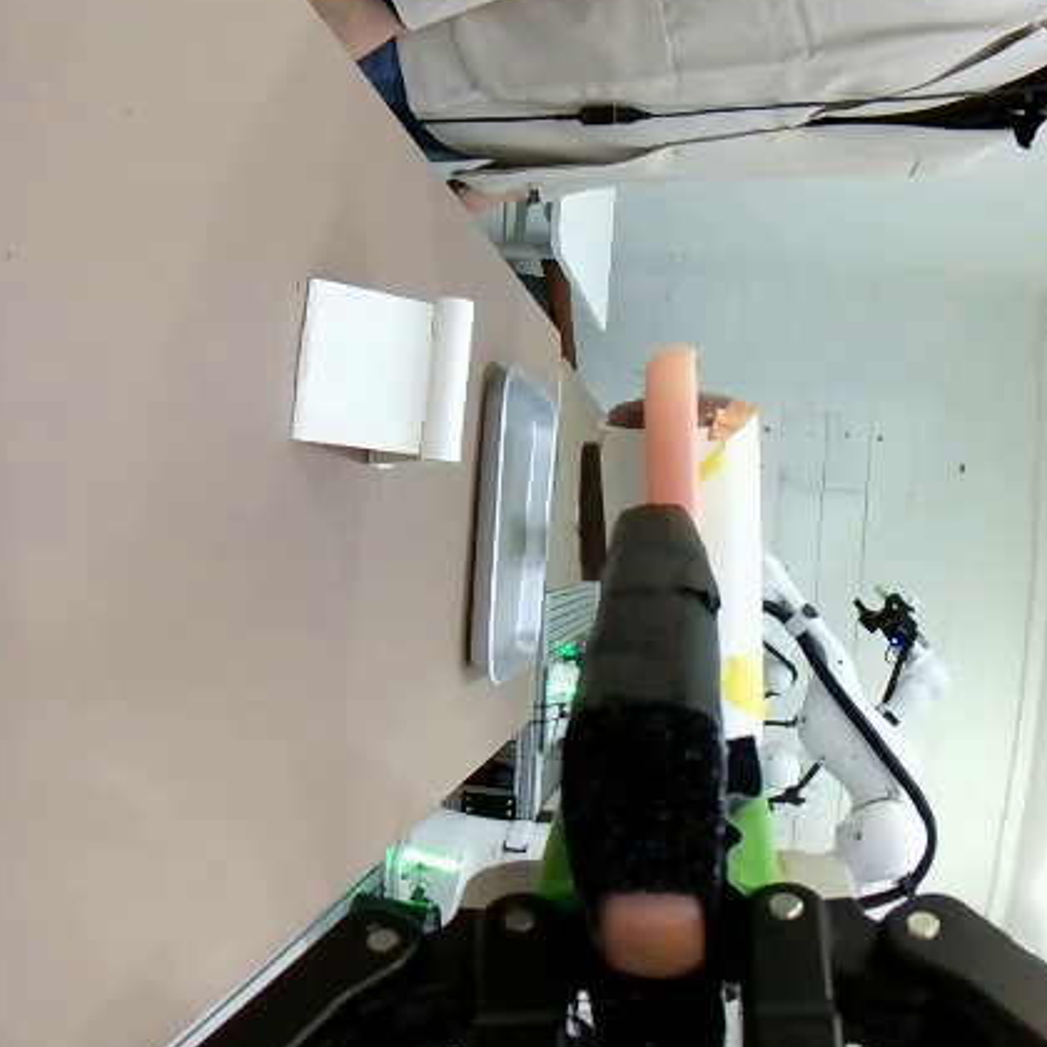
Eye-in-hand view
Determine the physical width of the stand at (375,372). Measure in cm. Use a full sentence.
Side to side, the width of the stand at (375,372) is about 10.8 cm.
Which of these is closer to the viewer: the stand at (375,372) or the worktop at (38,527)? Use a full sentence.
Of the two, the stand at (375,372) and the worktop at (38,527), the one nearest the camera is the worktop.
